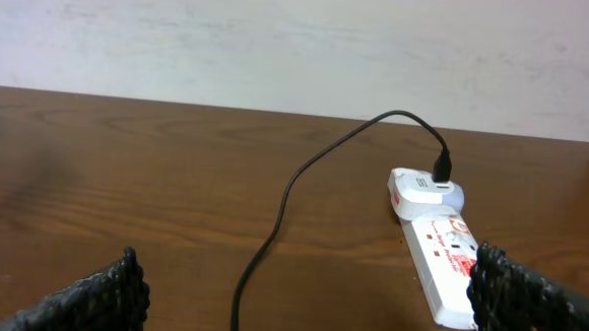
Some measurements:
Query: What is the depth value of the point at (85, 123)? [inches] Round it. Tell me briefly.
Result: The range from the camera to the point at (85, 123) is 21 in.
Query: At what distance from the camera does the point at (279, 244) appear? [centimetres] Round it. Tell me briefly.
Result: The point at (279, 244) is at a depth of 33 cm.
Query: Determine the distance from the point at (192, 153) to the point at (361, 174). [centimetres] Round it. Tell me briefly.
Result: The 3D distance between the point at (192, 153) and the point at (361, 174) comes to 24 cm.
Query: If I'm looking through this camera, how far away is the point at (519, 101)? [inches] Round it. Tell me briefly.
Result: Looking through the camera, the point at (519, 101) is about 23 in away.
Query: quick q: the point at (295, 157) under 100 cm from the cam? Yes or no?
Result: Yes.
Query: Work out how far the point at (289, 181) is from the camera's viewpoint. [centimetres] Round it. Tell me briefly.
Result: The point at (289, 181) appears at a camera distance of 39 cm.
